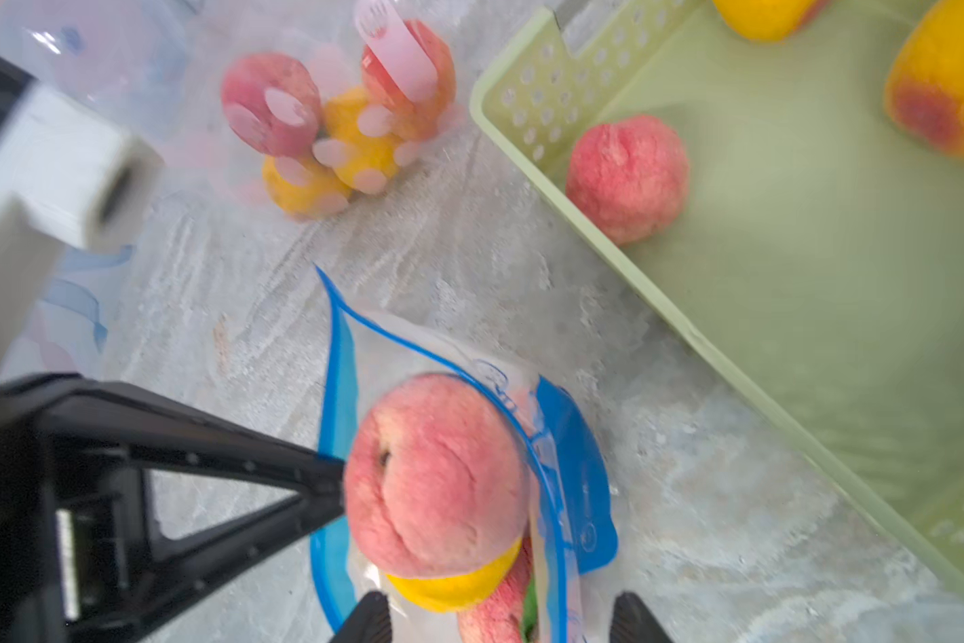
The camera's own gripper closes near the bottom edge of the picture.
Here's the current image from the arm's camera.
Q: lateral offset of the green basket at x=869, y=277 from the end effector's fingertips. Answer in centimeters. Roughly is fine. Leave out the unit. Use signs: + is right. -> 19
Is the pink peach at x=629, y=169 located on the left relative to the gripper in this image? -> No.
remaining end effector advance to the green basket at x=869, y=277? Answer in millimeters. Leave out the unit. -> 172
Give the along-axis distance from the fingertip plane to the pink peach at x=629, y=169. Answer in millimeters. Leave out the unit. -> 198
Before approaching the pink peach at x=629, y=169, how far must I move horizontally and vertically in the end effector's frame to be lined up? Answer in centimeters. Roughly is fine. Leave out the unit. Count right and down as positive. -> [7, -6]
